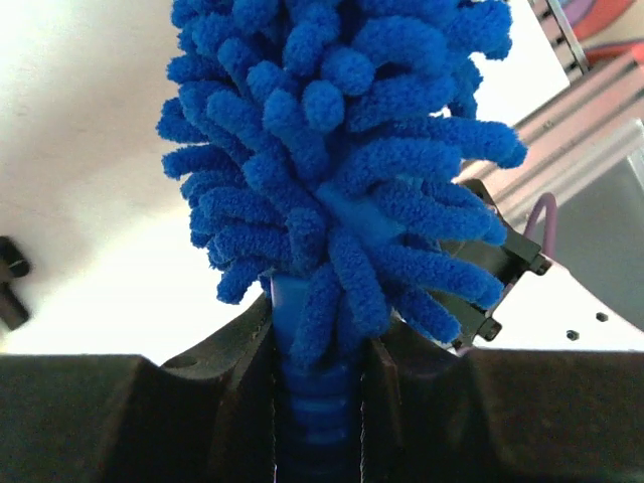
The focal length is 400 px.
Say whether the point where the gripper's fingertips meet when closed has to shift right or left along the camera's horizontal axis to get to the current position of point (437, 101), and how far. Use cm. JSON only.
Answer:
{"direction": "right", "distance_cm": 2.6}

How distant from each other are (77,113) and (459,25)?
33.2 centimetres

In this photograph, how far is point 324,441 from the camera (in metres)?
0.10

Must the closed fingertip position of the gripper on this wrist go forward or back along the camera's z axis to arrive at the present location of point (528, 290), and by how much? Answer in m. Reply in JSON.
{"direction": "forward", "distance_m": 0.071}

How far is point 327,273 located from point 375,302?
0.045 feet

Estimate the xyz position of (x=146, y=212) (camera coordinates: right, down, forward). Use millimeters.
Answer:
(-148, -24, 332)

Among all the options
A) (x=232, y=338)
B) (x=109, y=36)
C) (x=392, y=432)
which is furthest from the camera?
(x=109, y=36)

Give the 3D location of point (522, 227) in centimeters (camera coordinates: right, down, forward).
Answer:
(20.1, -1.3, 39.3)

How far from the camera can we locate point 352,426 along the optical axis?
0.10 m

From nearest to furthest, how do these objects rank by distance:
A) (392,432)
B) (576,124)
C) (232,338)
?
(392,432), (232,338), (576,124)

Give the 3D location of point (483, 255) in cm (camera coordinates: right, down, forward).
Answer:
(9.6, 0.8, 23.4)

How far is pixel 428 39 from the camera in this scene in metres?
0.08

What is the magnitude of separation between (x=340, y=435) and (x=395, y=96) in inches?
3.26

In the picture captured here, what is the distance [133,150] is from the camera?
0.33 meters

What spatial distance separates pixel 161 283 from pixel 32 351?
118 mm

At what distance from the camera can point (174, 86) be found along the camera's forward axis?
32.7 centimetres

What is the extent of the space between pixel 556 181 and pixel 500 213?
0.231ft

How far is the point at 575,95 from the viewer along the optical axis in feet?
1.29

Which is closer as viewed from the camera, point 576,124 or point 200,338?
point 200,338

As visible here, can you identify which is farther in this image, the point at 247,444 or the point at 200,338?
the point at 200,338

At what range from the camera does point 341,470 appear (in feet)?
0.34

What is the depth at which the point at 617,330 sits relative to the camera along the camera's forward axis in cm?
20.2

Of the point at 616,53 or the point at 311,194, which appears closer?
the point at 311,194

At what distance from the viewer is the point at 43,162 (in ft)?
1.03

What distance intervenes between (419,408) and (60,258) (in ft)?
1.17

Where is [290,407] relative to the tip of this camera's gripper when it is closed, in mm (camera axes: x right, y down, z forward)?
(-6, 25, -48)

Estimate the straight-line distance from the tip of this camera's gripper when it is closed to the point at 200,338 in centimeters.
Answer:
23.7
